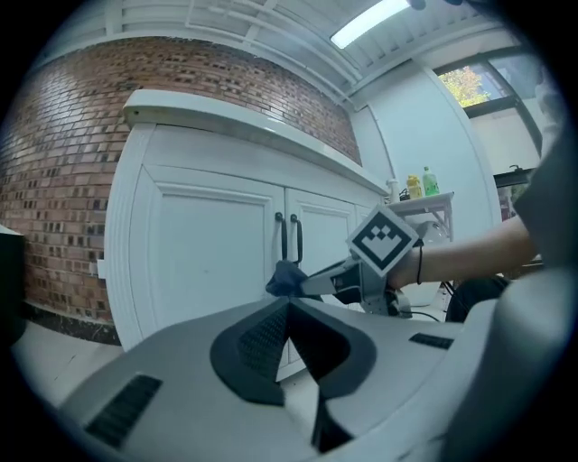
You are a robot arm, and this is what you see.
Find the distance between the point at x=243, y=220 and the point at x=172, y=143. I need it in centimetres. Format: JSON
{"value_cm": 20.8}

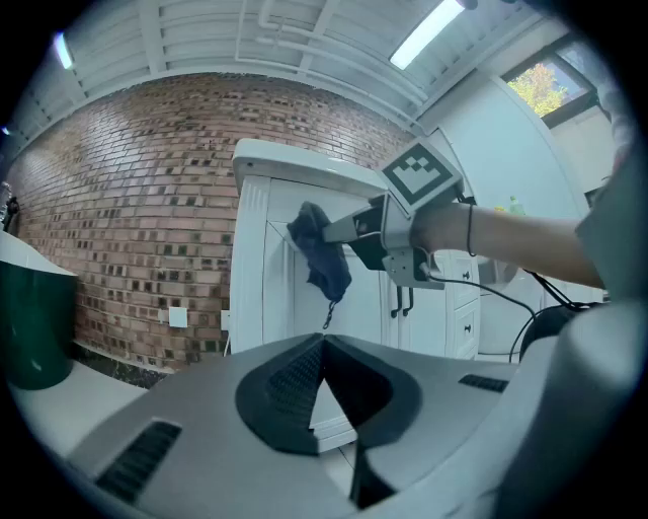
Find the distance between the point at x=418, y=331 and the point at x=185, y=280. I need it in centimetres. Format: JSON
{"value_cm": 91.4}

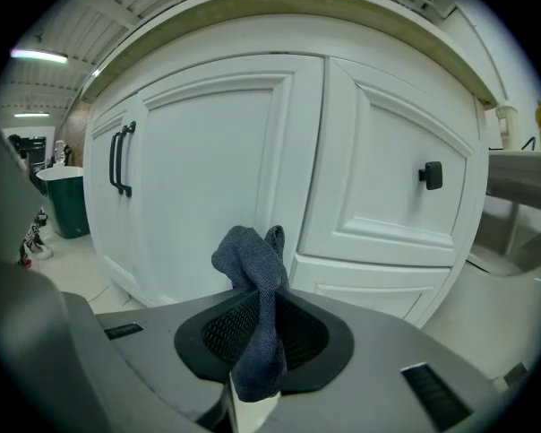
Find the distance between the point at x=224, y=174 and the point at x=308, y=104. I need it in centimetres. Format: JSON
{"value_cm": 11.3}

